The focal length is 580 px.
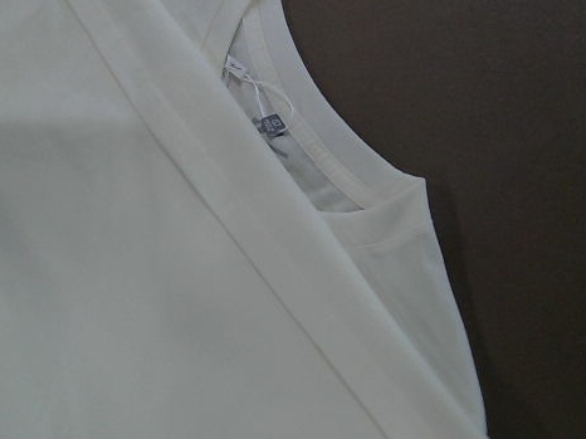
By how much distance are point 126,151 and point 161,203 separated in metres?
0.045

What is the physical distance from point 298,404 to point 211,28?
236 mm

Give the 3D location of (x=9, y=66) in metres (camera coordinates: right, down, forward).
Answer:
(-0.211, -0.114, 0.426)

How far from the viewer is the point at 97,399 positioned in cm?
36.0

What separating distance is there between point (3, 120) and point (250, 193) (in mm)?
203

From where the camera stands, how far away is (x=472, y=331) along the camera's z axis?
29.5cm

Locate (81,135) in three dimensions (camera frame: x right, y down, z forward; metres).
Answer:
(-0.143, -0.057, 0.388)

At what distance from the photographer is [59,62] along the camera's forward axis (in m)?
0.409

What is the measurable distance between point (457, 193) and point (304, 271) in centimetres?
9.1

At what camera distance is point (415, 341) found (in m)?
0.304

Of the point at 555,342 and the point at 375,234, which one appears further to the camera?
the point at 375,234

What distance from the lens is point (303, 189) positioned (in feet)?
1.100

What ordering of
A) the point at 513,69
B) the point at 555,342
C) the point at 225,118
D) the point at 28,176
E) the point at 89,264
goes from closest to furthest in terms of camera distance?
the point at 555,342 < the point at 513,69 < the point at 225,118 < the point at 89,264 < the point at 28,176

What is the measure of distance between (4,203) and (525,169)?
340 millimetres

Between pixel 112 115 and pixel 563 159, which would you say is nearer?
pixel 563 159

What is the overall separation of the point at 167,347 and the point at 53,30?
0.246 metres

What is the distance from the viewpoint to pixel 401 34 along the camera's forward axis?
0.332 m

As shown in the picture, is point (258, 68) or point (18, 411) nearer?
point (258, 68)

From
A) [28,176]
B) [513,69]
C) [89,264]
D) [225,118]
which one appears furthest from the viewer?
[28,176]

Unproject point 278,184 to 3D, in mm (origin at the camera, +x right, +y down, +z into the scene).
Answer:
(-8, -20, 336)

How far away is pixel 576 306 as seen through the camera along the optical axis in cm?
28.0

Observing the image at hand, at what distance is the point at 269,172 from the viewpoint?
13.36 inches

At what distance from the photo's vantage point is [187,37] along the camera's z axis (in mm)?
374
